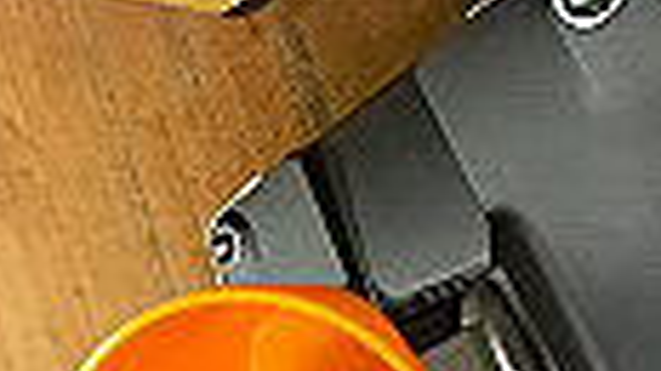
Query: ok so point x=589, y=253 and point x=247, y=139, which one is further away from the camera in this shot
Result: point x=247, y=139
Query: distance from camera to point x=492, y=134 in inches? No need to be exact.
Result: 19 in
Query: Tell me the distance between the camera and point x=572, y=117. [inches] No need to be exact.
Result: 18 in
